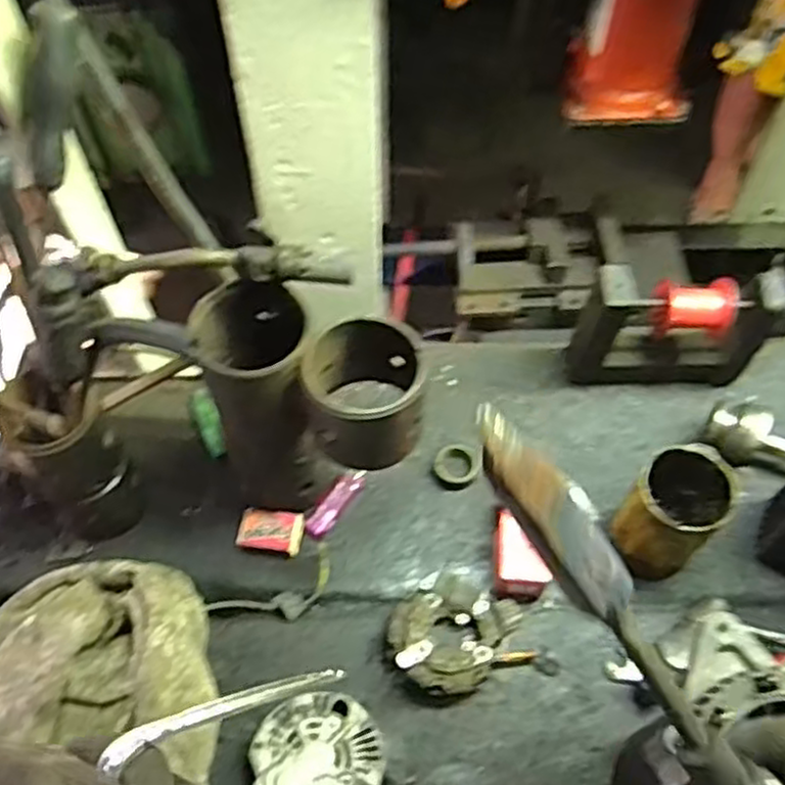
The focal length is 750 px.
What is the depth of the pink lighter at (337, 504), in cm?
72.3
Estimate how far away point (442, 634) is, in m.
0.632
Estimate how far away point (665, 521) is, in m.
0.602
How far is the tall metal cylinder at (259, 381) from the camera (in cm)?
63.4
